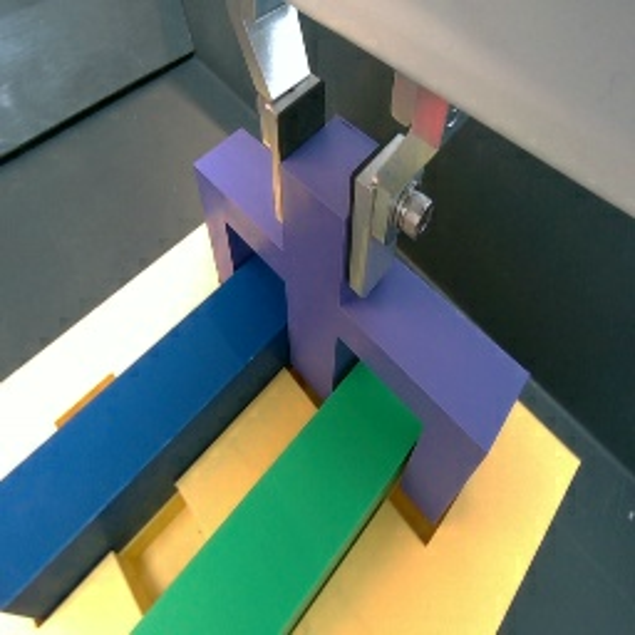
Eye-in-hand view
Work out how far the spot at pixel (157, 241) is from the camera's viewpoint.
About 319mm from the camera.

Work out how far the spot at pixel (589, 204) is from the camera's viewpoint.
About 216mm from the camera.

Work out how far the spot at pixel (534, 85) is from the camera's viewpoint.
About 64mm from the camera.

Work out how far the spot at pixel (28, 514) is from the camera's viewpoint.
About 149mm from the camera.

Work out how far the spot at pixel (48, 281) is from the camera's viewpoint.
About 300mm from the camera.

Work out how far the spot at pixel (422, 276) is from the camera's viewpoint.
About 308mm from the camera.

